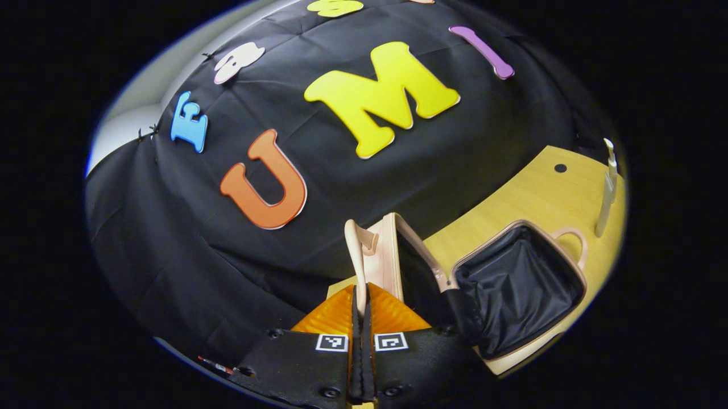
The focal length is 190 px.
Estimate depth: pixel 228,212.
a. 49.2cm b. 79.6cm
a. 49.2cm
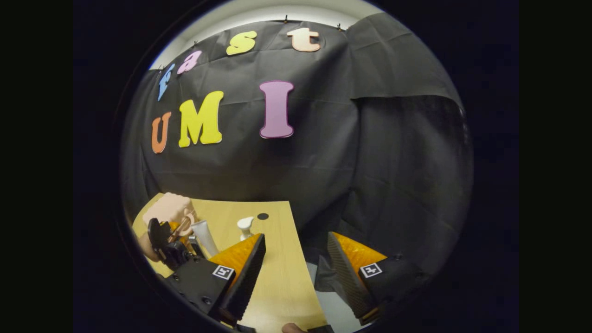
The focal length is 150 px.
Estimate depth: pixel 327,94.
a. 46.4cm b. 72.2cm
b. 72.2cm
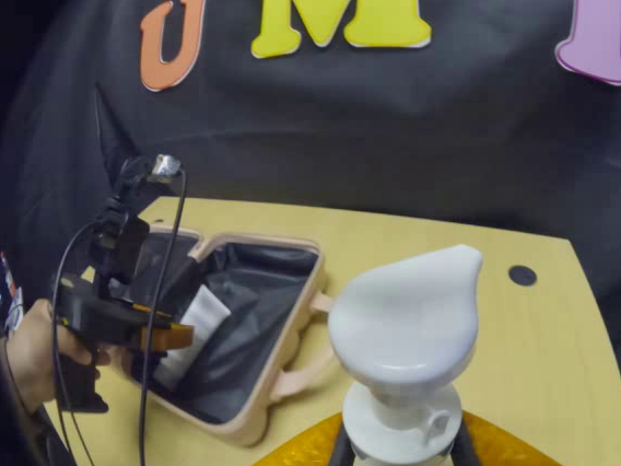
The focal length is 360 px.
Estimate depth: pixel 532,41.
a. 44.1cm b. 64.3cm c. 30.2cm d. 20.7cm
a. 44.1cm
